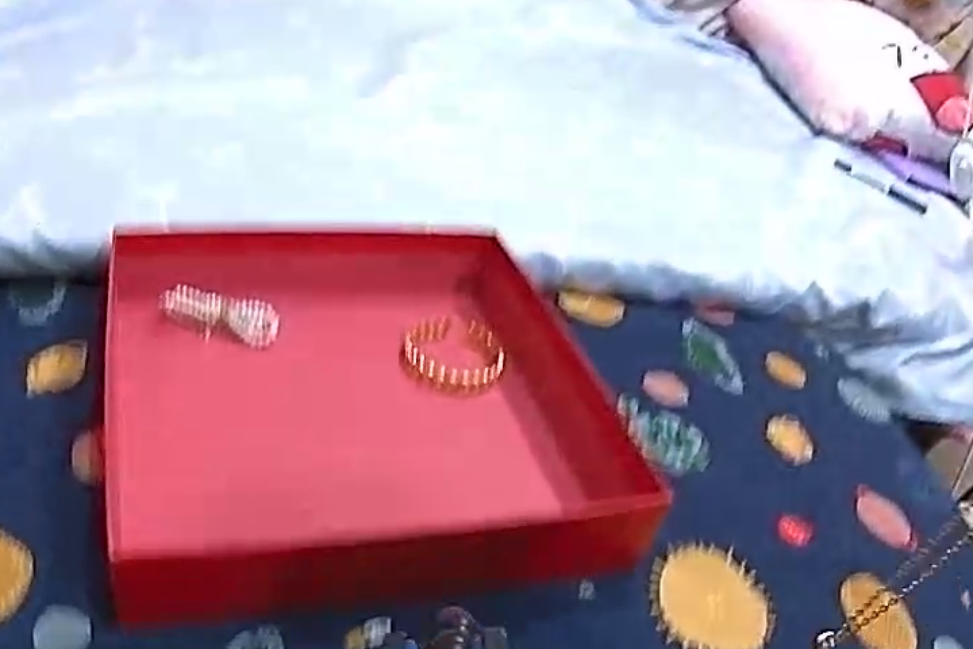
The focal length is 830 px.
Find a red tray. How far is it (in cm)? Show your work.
Location: (288, 473)
Opposite edges: (104, 429), (615, 410)
Size in the image = sqrt((615 - 104)^2 + (429 - 410)^2) = 511 px
True size ≈ 25.6 cm
Distance from the camera = focal length * true size / size in the image = 830 * 25.6 / 511 = 41.6 cm
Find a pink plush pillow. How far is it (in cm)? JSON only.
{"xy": [865, 83], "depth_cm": 99.1}
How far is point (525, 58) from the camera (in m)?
0.898
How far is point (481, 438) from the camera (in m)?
0.441
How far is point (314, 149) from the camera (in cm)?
58.7
